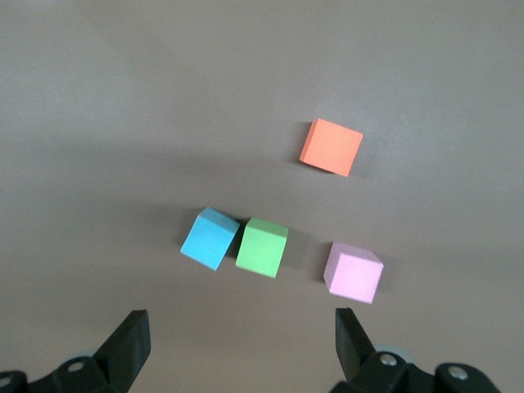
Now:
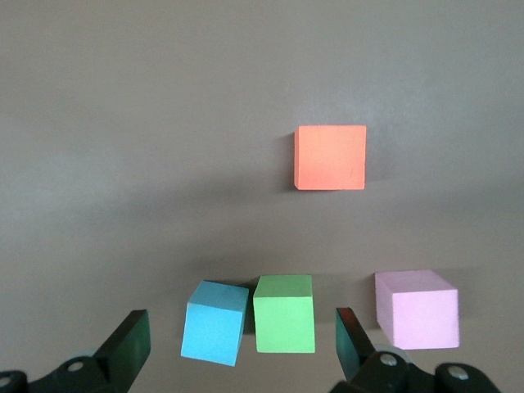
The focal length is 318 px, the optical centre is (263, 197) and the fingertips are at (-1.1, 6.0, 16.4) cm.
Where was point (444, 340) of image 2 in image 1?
[364, 295]
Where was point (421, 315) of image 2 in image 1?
[355, 274]
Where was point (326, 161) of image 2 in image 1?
[328, 149]
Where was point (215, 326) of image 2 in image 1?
[212, 237]
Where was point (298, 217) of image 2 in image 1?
[293, 183]
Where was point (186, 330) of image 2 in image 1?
[190, 233]
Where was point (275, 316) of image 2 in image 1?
[256, 243]
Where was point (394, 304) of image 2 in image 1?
[339, 261]
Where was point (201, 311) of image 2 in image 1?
[205, 223]
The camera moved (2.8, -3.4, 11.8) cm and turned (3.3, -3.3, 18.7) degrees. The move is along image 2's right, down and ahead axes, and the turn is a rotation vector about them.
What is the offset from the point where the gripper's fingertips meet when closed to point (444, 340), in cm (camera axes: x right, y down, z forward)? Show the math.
Match in image 1: (364, 295)
Lens distortion: small
With the camera's turn undone = (364, 295) rotated by (-3.3, 3.3, -18.7) degrees = (417, 275)
Disparity in y = 275 - 340 = -65 px
Pixels from centre = 275 - 197 = 78 px
Depth = (focal length × move down - pixels from centre × move ahead) / disparity = (318 × (-3.4) - 78 × 11.8) / (-65) = (-1081.2 - 920.4) / (-65) = -2001.6 / (-65) = 30.8 cm
Right of the camera ≈ 17.8 cm
Down from the camera ≈ 14.0 cm
Offset = (right, down, depth) - fingertips = (17.8, 14.0, 30.8) - (-1.1, 6.0, 16.4) = (18.9, 8.0, 14.4) cm
Between the fingers? no
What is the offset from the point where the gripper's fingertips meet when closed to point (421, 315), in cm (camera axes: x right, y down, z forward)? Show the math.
Match in image 1: (355, 274)
Lens distortion: small
With the camera's turn undone = (355, 274) rotated by (-3.3, 3.3, -18.7) degrees = (400, 257)
Disparity in y = 257 - 315 = -58 px
Pixels from centre = 257 - 197 = 60 px
Depth = (focal length × move down - pixels from centre × move ahead) / disparity = (318 × (-3.4) - 60 × 11.8) / (-58) = (-1081.2 - 708) / (-58) = -1789.2 / (-58) = 30.8 cm
Right of the camera ≈ 15.4 cm
Down from the camera ≈ 11.6 cm
Offset = (right, down, depth) - fingertips = (15.4, 11.6, 30.8) - (-1.1, 6.0, 16.4) = (16.5, 5.6, 14.4) cm
Between the fingers? no
